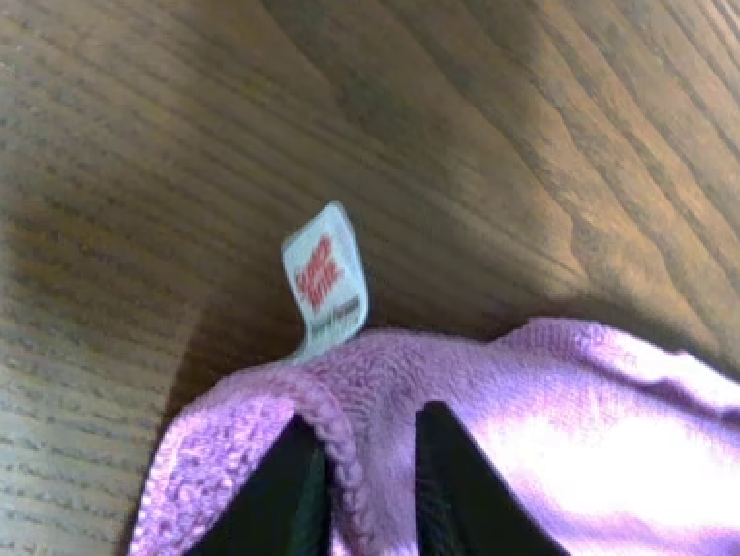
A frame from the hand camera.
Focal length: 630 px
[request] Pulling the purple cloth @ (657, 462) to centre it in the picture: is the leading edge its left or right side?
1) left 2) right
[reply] 1) left
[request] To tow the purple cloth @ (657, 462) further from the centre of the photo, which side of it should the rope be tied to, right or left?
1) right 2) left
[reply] 1) right
